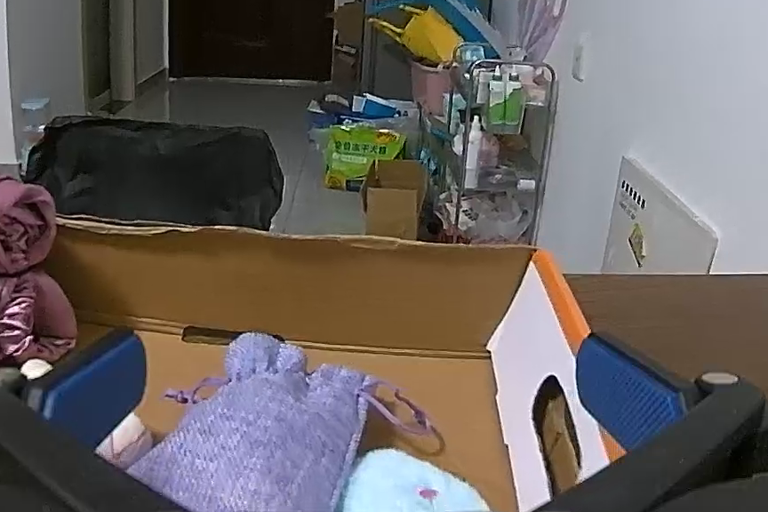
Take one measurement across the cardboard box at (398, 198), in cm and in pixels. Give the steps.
Actual size ≈ 18.8 cm
Edge pixels: (362, 194), (424, 202)
Size in the image = √((424 − 362)² + (202 − 194)²) = 63 px
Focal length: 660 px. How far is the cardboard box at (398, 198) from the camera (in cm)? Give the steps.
Distance = focal length × actual size ÷ size in the image = 660 × 18.8 ÷ 63 = 197.0 cm
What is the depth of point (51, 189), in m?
1.100
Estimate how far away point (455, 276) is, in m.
0.334
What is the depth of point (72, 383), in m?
0.098
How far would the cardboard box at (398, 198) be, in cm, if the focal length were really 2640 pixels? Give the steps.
Distance = focal length × actual size ÷ size in the image = 2640 × 18.8 ÷ 63 = 787.8 cm
